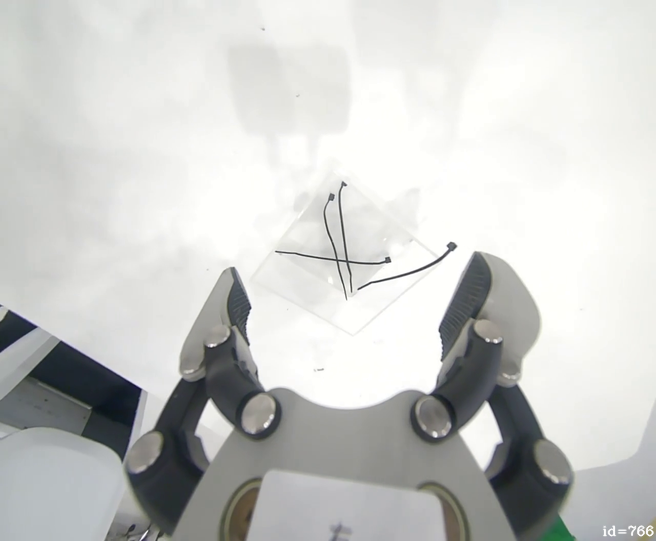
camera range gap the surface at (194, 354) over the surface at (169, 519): 27 millimeters
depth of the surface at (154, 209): 172 millimeters
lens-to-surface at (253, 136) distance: 151 millimeters
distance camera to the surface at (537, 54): 135 millimeters
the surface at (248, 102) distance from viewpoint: 142 millimeters
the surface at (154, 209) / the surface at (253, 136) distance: 97 millimeters
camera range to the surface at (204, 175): 161 millimeters
